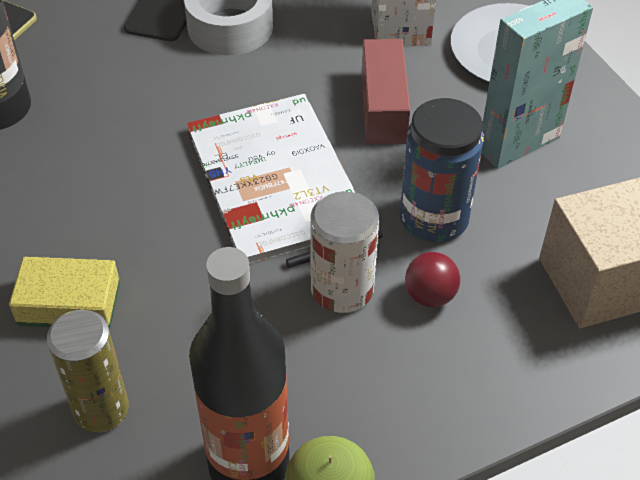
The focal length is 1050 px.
Depth estimate for the sponge located at column 63, row 289, please. Answer in cm.
105.1
Depth reading at the bottle located at column 240, row 379? Answer in cm.
79.8
From this vantage point, how far off is the book located at column 268, row 173? Answer in cm.
118.3
Distance, the bottle located at column 240, row 379 to the book located at column 268, row 173? Answer in cm.
42.5
The spot at pixel column 618, row 203 to the sponge located at column 63, row 289, how far? Answer in cm.
56.3
I need the actual distance from the spot at pixel column 77, row 286 to the spot at pixel column 124, row 332, not the on-screen one. Answer in cm.
6.6
What distance is the spot at pixel column 419, row 316 from the camera at? Answer in cm.
107.7
